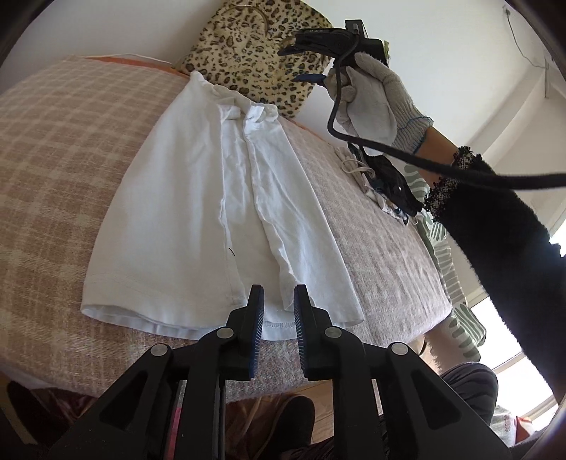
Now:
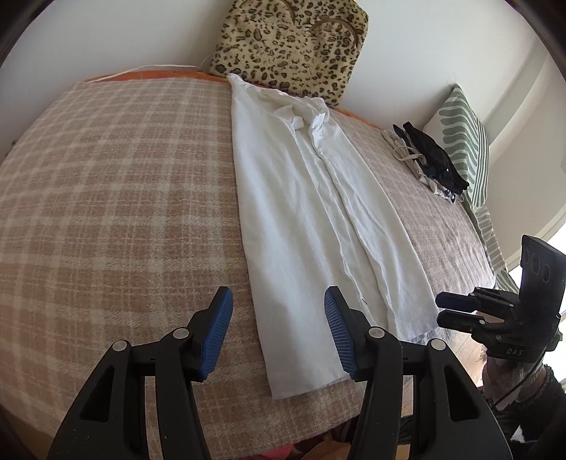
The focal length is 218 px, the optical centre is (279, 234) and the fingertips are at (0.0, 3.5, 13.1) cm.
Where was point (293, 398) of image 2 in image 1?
[106, 328]
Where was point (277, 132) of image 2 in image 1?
[209, 113]
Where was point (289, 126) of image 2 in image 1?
[222, 112]
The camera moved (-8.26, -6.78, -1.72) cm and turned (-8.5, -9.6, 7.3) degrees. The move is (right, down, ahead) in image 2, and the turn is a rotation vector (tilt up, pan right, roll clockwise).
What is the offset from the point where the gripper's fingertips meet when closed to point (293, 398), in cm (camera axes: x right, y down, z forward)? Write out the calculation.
Match in image 1: (106, 328)
Lens distortion: too large to triangulate
Depth ≈ 12.3 cm
Right of the camera ≈ 1.0 cm
Down from the camera ≈ 11.7 cm
Offset = (right, down, depth) − fingertips = (1.0, 11.7, 12.3) − (0.0, 3.5, 13.1) = (1.0, 8.2, -0.8) cm
Between the fingers? no
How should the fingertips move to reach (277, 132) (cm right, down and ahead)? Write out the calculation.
Match in image 1: (209, 113)
Lens distortion: too large to triangulate
Depth ≈ 29.1 cm
Right of the camera ≈ -0.2 cm
Down from the camera ≈ -14.8 cm
Offset = (right, down, depth) − fingertips = (-0.2, -14.8, 29.1) − (0.0, 3.5, 13.1) = (-0.2, -18.3, 16.0) cm
Between the fingers? no
